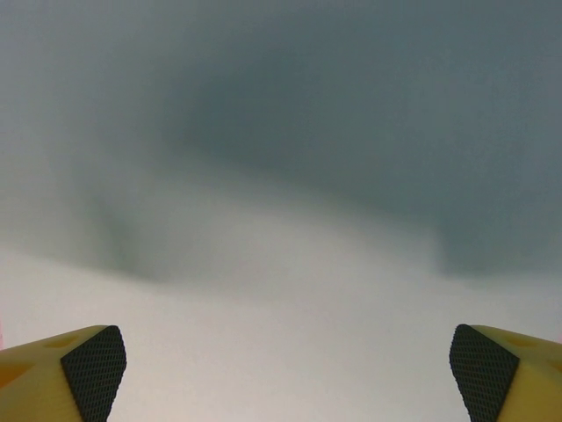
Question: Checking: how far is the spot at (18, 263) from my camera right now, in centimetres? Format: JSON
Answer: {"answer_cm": 11}

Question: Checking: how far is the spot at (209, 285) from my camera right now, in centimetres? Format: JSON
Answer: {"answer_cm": 11}

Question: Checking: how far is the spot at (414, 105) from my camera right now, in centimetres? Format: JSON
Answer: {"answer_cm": 9}

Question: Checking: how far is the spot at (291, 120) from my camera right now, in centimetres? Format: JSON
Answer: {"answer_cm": 9}

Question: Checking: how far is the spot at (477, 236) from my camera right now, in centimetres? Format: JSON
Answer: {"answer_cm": 10}

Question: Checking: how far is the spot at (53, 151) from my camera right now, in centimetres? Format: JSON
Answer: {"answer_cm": 10}

